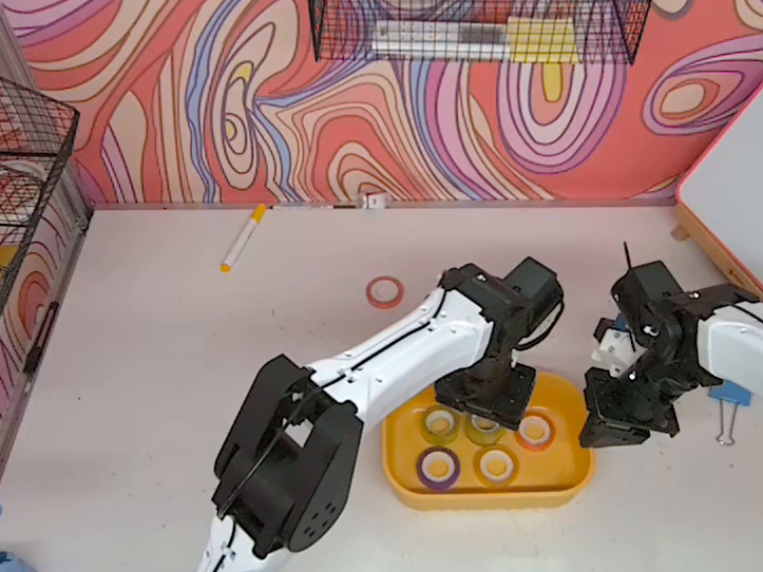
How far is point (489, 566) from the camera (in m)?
0.876
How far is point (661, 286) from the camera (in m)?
0.781
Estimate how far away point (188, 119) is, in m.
1.141
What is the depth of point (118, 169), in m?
1.210
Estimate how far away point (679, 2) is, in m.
1.017
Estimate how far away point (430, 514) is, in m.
0.908
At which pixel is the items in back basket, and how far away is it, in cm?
(412, 40), 83.3 cm
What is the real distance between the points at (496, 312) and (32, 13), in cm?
74.9
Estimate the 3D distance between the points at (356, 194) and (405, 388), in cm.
66.4
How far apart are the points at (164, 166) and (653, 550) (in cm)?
88.6
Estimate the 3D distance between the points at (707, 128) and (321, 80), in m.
0.574
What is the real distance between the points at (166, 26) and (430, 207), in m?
0.478
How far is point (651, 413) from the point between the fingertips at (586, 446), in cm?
12.6
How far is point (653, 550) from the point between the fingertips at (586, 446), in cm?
13.7
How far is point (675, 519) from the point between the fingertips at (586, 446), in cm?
13.9
